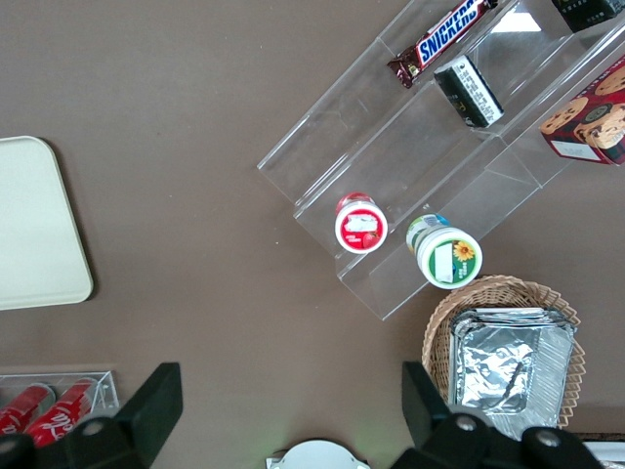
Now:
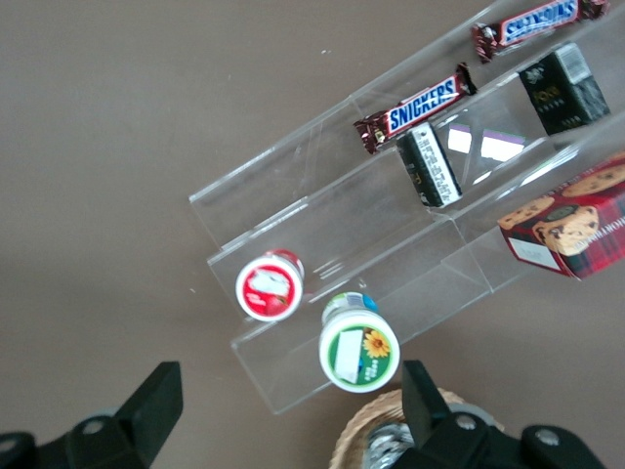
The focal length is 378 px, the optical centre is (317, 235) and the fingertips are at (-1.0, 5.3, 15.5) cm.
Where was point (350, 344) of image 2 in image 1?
[444, 255]
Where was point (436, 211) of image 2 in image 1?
[481, 130]
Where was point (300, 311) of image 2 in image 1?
[386, 239]
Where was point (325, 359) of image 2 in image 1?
[427, 270]
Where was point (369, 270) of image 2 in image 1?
[436, 193]
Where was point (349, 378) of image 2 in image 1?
[447, 280]
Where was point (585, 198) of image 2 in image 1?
[617, 95]
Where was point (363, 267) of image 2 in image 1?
[431, 192]
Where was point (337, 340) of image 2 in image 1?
[433, 255]
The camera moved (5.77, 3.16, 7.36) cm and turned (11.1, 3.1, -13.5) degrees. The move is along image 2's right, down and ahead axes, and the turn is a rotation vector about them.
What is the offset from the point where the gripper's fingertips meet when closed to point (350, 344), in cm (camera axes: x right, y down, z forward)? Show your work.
Same point in image 1: (444, 255)
Lens distortion: small
With the camera's turn undone = (444, 255) rotated by (-11.1, -3.1, 13.5) degrees = (409, 356)
Parallax in x = 409 - 350 = 59 px
Pixels from centre = 409 - 317 = 92 px
Depth = (focal length * move right - pixels from centre * move ahead) / parallax = (378 * 5.77 - 92 * 7.36) / 59 = (2181.06 - 677.12) / 59 = 1503.94 / 59 = 25.5 cm
Right of the camera = (x - centre x) * depth / focal length = (350 - 317) * 25.5 / 378 = 2.2 cm
Down from the camera = (y - centre y) * depth / focal length = (344 - 235) * 25.5 / 378 = 7.4 cm
Offset = (right, down, depth) - fingertips = (2.2, 7.4, 25.5) - (-1.0, 5.3, 15.5) = (3.2, 2.1, 10.0) cm
Between the fingers? no
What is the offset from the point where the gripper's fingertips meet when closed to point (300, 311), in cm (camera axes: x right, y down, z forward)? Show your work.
Same point in image 1: (386, 239)
Lens distortion: small
With the camera's turn undone = (386, 239) rotated by (-11.1, -3.1, 13.5) degrees = (355, 326)
Parallax in x = 355 - 300 = 55 px
Pixels from centre = 355 - 317 = 38 px
Depth = (focal length * move right - pixels from centre * move ahead) / parallax = (378 * 5.77 - 38 * 7.36) / 55 = (2181.06 - 279.68) / 55 = 1901.38 / 55 = 34.6 cm
Right of the camera = (x - centre x) * depth / focal length = (300 - 317) * 34.6 / 378 = -1.6 cm
Down from the camera = (y - centre y) * depth / focal length = (311 - 235) * 34.6 / 378 = 7.0 cm
Offset = (right, down, depth) - fingertips = (-1.6, 7.0, 34.6) - (-1.0, 5.3, 15.5) = (-0.6, 1.7, 19.1) cm
Between the fingers? no
